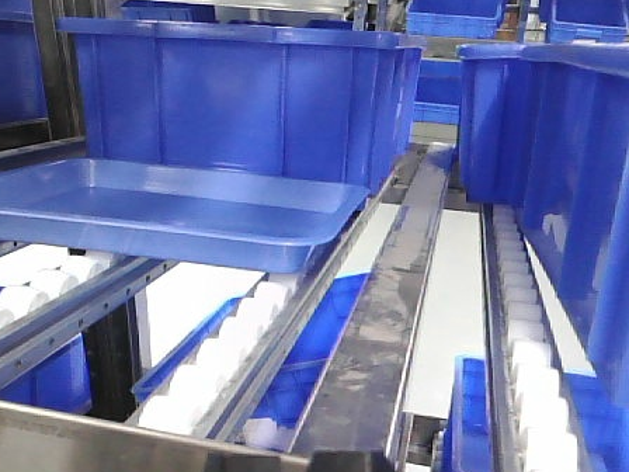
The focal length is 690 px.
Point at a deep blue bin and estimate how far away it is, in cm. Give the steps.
Position in the image: (215, 96)
Edge pixels: (233, 168), (241, 25)
Apparent size = sqrt((241 - 233)^2 + (168 - 25)^2) = 143 px
Real size: about 14.0 cm
Distance from the camera = focal length * real size / apparent size = 690 * 14.0 / 143 = 67.6 cm
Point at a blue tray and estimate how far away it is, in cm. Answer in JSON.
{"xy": [225, 218], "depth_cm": 65.1}
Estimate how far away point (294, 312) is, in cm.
47.3
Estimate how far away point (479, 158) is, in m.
0.761
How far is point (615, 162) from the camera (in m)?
0.371
